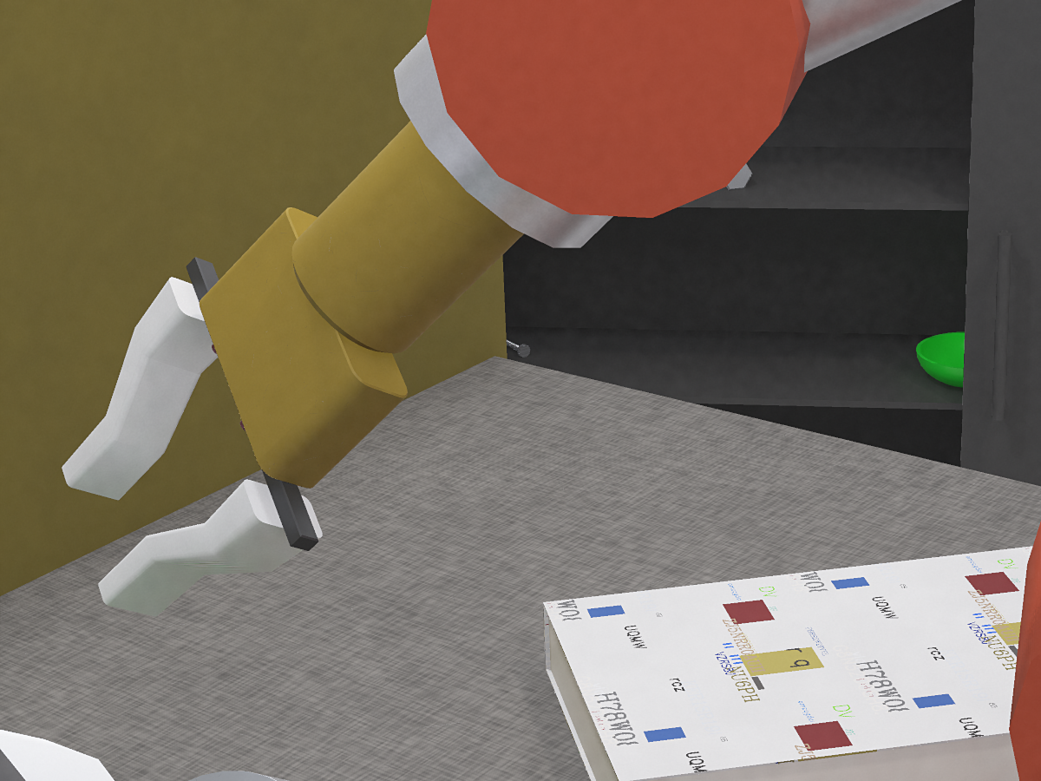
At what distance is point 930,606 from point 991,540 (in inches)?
6.00

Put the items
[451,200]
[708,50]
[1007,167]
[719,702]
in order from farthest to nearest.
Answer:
[1007,167] > [719,702] > [451,200] > [708,50]

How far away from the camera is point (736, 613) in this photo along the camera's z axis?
1.07 m

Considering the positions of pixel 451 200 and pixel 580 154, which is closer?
pixel 580 154

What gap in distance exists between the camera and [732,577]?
117.8 centimetres

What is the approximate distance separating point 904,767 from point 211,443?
0.47 metres

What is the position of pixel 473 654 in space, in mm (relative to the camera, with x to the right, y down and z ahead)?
(-22, 122, 1113)

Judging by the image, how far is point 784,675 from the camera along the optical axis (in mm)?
1011

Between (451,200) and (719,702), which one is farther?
(719,702)

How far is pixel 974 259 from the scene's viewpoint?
78.60 inches

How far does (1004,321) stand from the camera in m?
1.98

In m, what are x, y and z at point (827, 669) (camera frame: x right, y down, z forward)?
(0.129, 0.118, 1.015)

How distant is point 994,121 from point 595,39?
4.389 ft

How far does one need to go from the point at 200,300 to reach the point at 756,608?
359 millimetres

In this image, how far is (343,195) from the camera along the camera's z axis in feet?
2.48

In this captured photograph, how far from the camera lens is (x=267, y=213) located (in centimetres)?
128.9

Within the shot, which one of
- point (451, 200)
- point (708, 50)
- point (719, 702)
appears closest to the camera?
point (708, 50)

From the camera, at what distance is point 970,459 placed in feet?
6.77

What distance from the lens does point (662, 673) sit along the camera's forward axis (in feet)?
3.34

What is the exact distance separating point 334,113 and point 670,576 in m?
0.33

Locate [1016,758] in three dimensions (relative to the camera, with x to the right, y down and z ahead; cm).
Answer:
(14.7, 10.9, 71.4)

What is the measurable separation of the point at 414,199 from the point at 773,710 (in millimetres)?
341

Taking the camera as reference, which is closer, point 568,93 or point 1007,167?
point 568,93
